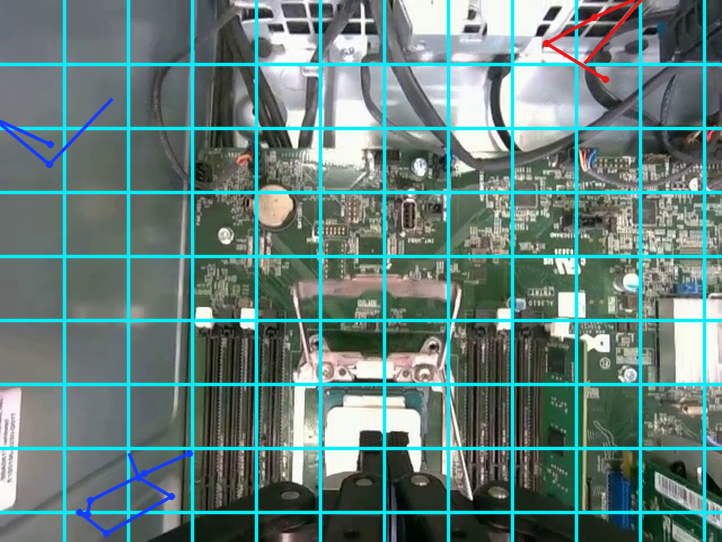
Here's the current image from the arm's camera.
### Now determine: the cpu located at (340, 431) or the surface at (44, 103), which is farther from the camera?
The cpu located at (340, 431)

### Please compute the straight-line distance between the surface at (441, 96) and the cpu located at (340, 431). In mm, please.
About 177 mm

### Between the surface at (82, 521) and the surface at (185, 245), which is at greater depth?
The surface at (185, 245)

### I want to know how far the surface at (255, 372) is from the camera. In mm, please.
About 212 mm

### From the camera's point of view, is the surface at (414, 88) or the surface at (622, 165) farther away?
The surface at (622, 165)

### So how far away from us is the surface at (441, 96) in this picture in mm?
About 237 mm

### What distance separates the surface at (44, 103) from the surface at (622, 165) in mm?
About 236 mm

